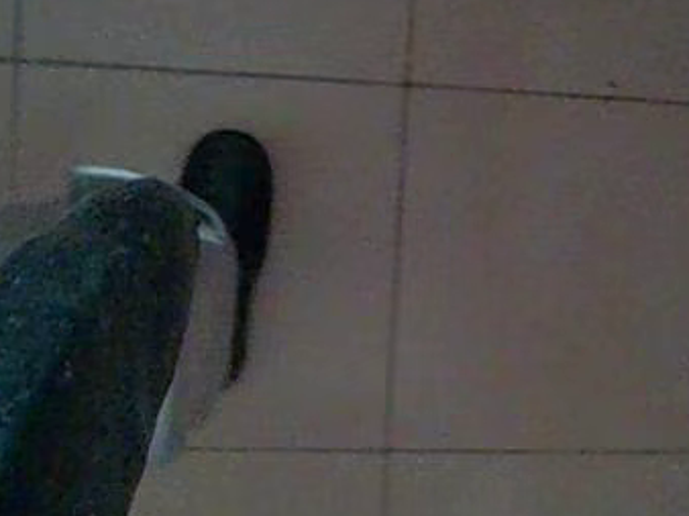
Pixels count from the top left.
[INFO] the spot at (x=522, y=302) depth: 68 centimetres
[INFO] estimated depth of the spot at (x=685, y=70): 65 centimetres
[INFO] the spot at (x=153, y=298) distance from viewpoint: 9 centimetres
[INFO] camera range gap the spot at (x=119, y=60) over the spot at (x=121, y=415): 54 centimetres
[INFO] sensor-to-spot at (x=469, y=406) distance: 70 centimetres
